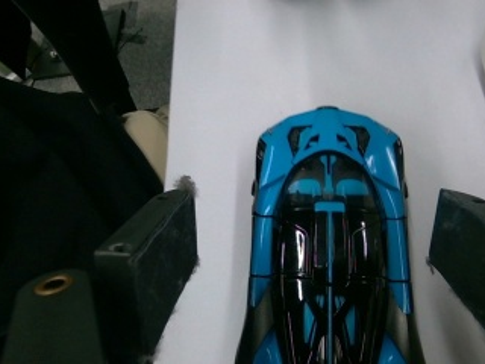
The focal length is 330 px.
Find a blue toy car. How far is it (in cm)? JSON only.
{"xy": [329, 316], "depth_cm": 11.3}
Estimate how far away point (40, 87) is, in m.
1.144
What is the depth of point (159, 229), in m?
0.072
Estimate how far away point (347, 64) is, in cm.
19.7
